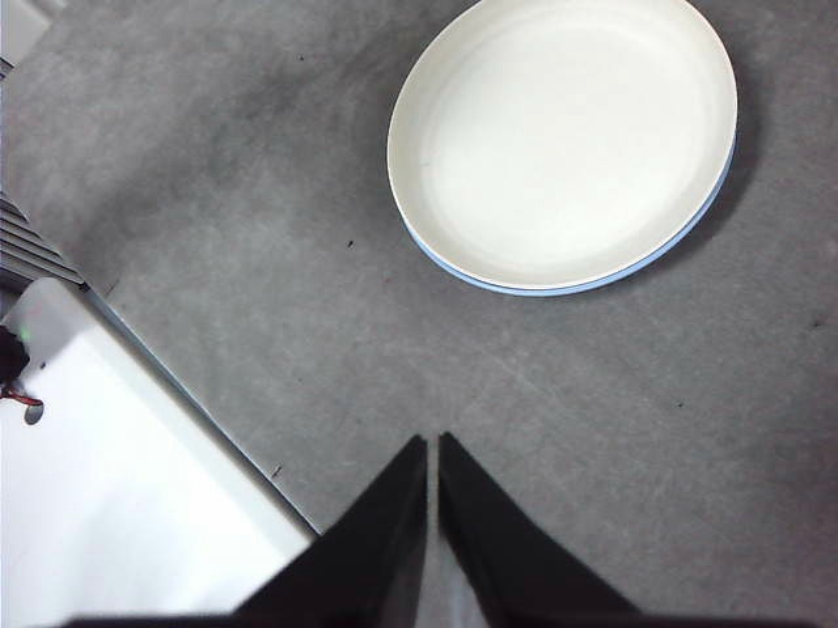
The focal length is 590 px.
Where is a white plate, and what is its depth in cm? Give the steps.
Position in the image: (563, 130)
Endpoints: (388, 147), (732, 147)
Size in pixels = 732 - 388 = 344 px
Physical size ≈ 20.2 cm
Distance from the camera = focal length · physical size / size in pixels = 590 · 20.2 / 344 = 34.6 cm
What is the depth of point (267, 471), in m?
0.376
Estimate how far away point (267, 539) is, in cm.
35.8
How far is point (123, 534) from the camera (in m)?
0.393
